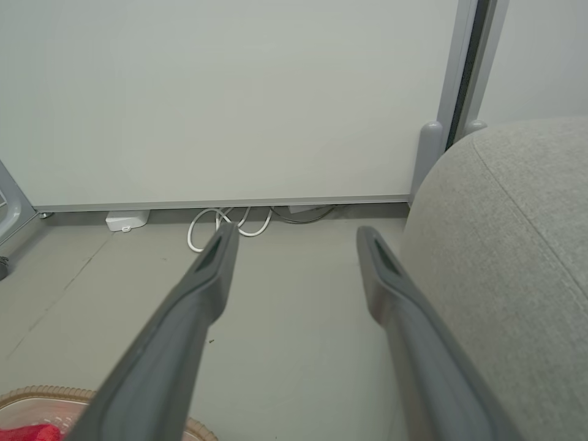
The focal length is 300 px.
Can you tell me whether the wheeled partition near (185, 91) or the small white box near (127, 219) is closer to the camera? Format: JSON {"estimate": "wheeled partition"}
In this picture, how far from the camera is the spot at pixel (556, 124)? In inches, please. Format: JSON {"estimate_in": 10.2}
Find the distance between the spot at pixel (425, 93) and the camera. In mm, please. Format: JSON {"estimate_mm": 520}
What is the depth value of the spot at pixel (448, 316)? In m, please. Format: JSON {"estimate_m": 0.230}
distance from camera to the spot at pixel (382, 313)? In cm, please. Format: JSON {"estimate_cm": 8.1}
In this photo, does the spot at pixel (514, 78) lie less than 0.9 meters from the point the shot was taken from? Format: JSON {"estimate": true}
